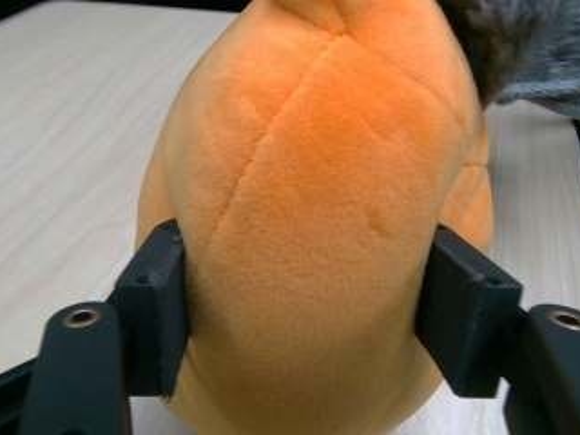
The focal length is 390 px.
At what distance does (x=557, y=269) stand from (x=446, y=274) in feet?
0.497

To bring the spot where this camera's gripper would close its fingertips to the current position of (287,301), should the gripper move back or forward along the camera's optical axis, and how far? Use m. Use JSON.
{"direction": "back", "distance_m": 0.039}

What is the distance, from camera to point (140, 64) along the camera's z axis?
1.187ft

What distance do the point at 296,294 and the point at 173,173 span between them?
0.037m

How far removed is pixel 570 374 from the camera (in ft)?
0.189

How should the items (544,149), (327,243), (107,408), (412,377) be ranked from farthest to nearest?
(544,149), (412,377), (327,243), (107,408)

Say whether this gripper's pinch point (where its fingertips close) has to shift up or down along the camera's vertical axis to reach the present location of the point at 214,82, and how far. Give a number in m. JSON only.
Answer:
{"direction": "up", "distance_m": 0.034}

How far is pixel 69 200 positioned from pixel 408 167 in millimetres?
222

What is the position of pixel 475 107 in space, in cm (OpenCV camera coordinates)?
(3.9, -2.3, 8.6)

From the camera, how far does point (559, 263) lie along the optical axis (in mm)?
199

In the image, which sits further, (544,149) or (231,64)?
(544,149)

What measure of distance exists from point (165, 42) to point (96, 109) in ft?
0.436

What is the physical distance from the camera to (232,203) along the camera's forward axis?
0.242 ft

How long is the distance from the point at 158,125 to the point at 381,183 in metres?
0.250

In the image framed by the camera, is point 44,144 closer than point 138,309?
No

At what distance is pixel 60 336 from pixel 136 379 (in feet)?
0.063

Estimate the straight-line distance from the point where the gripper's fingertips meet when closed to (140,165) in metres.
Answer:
0.178

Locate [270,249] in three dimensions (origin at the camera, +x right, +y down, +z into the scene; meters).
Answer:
(-0.004, 0.006, 0.074)

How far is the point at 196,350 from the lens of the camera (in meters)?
0.083

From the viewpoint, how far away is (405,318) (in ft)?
0.279

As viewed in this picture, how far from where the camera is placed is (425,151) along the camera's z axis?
0.075 meters

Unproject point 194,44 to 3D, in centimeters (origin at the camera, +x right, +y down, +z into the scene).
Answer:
(-9.7, -17.5, 39.2)

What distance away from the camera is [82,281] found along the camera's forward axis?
0.623 feet

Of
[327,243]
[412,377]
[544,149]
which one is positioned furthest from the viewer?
[544,149]

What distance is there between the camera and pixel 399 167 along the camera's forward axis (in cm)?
7.4

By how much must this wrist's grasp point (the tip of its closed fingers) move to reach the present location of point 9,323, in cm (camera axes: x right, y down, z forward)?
(-13.2, 4.2, 5.9)

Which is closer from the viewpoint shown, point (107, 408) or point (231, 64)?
point (107, 408)
